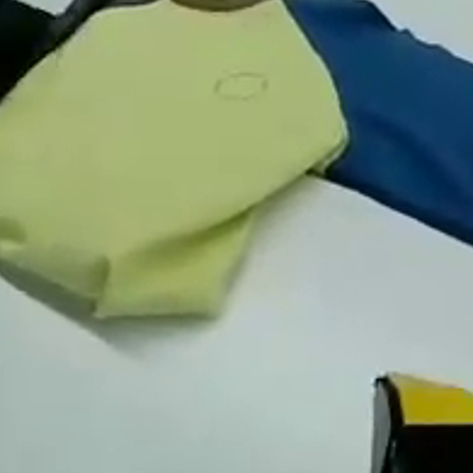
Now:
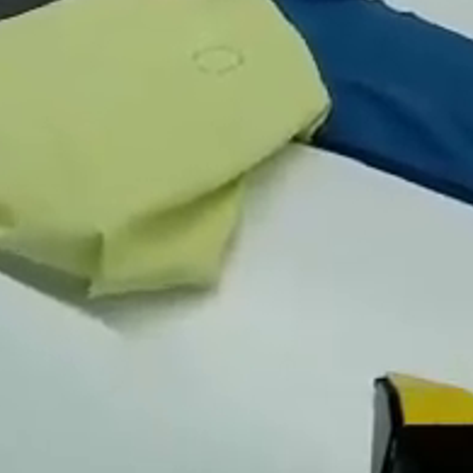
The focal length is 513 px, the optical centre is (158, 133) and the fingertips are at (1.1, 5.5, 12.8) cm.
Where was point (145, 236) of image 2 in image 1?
[150, 263]
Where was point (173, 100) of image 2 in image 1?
[193, 126]
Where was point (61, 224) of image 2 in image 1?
[72, 246]
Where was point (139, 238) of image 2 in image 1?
[144, 265]
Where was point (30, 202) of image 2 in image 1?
[44, 222]
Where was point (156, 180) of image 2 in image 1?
[167, 207]
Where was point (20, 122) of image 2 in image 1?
[44, 142]
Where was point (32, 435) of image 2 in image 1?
[32, 444]
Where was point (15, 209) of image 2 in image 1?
[29, 228]
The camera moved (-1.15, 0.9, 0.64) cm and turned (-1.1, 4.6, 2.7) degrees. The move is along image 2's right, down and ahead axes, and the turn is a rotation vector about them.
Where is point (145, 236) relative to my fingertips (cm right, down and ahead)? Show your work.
Same point in image 1: (150, 263)
Lens distortion: small
With the camera's turn undone = (150, 263) rotated by (1.1, -4.6, -2.7) degrees = (115, 254)
Disparity in x = 115 - 145 = -30 px
Pixels from centre = 115 - 158 = -43 px
Depth = (focal length · move right - pixels from centre · move ahead) / disparity = (513 · (-1.15) - (-43) · 0.64) / (-30) = (-589.95 - (-27.52)) / (-30) = -562.43 / (-30) = 18.7 cm
Right of the camera = (x - centre x) · depth / focal length = (145 - 158) · 18.7 / 513 = -0.5 cm
Down from the camera = (y - centre y) · depth / focal length = (236 - 133) · 18.7 / 513 = 3.8 cm
From the fingertips = (right, down, depth) - fingertips = (-0.5, 3.8, 18.7) - (1.1, 5.5, 12.8) = (-1.6, -1.7, 5.9) cm
Would the fingertips close on that exact spot? no
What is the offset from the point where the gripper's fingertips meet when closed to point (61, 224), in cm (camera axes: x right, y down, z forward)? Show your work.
Same point in image 1: (72, 246)
Lens distortion: small
With the camera's turn undone = (72, 246) rotated by (1.1, -4.6, -2.7) degrees = (35, 242)
Disparity in x = 35 - 61 = -26 px
Pixels from centre = 35 - 158 = -123 px
Depth = (focal length · move right - pixels from centre · move ahead) / disparity = (513 · (-1.15) - (-123) · 0.64) / (-26) = (-589.95 - (-78.72)) / (-26) = -511.23 / (-26) = 19.7 cm
Right of the camera = (x - centre x) · depth / focal length = (61 - 158) · 19.7 / 513 = -3.7 cm
Down from the camera = (y - centre y) · depth / focal length = (224 - 133) · 19.7 / 513 = 3.5 cm
From the fingertips = (right, down, depth) - fingertips = (-3.7, 3.5, 19.7) - (1.1, 5.5, 12.8) = (-4.8, -2.0, 6.9) cm
Would the fingertips close on that exact spot? no
